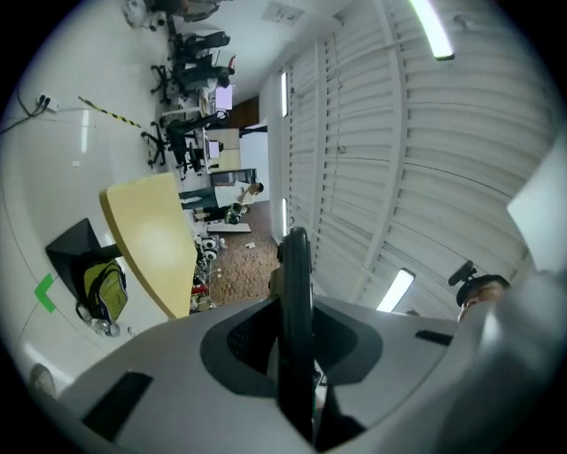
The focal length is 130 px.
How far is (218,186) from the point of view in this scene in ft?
7.52

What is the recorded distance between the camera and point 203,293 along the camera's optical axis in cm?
224.0

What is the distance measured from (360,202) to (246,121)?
5570 mm

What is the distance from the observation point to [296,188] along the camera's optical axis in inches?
146.21

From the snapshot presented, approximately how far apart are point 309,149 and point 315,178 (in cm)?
85.3

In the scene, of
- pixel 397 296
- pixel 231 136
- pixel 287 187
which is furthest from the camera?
pixel 231 136

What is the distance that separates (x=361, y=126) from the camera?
1552 mm

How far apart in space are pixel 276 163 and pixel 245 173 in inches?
176.32

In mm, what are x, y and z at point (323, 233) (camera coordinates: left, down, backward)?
(-871, 106, -3018)

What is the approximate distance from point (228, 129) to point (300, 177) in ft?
13.32

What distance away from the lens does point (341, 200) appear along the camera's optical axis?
232.9 centimetres

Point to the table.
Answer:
[149, 239]

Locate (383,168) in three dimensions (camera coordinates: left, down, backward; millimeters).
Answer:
(-1307, -823, -1479)

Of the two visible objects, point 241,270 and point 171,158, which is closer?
point 171,158

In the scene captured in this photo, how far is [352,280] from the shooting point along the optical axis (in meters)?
2.42

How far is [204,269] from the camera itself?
2.89 m

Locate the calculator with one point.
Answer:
[295,301]

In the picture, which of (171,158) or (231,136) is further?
(231,136)

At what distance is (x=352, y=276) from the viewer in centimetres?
241.0
